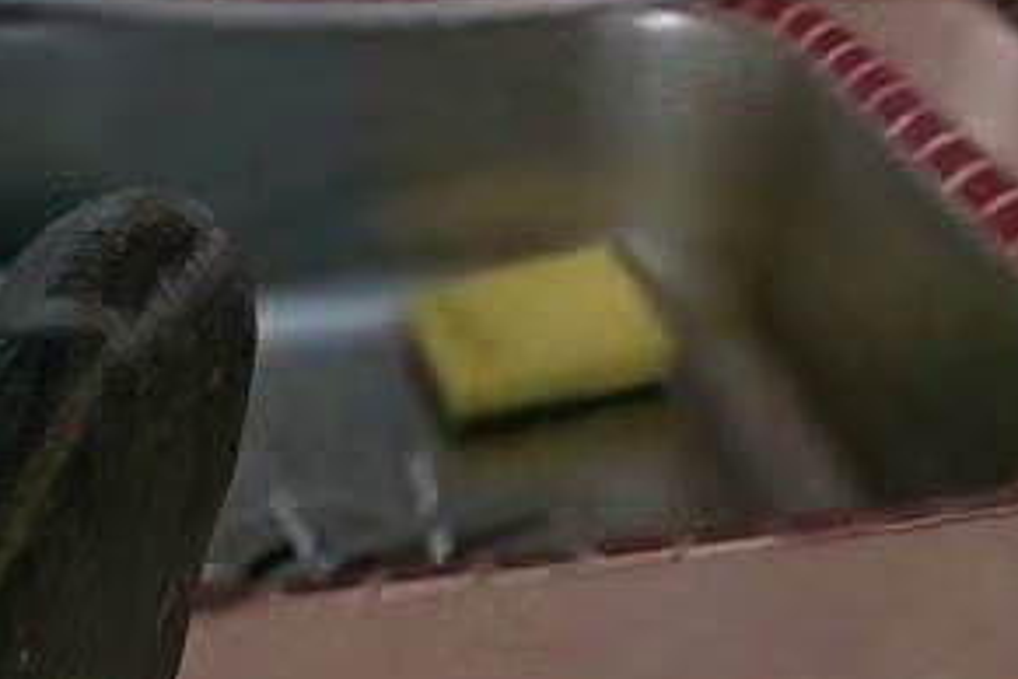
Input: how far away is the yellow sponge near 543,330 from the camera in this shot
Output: roughly 57.5cm
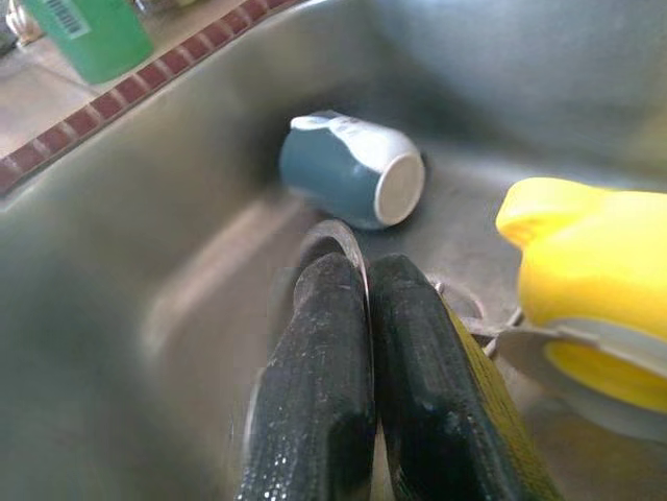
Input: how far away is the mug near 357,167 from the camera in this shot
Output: roughly 29.3cm
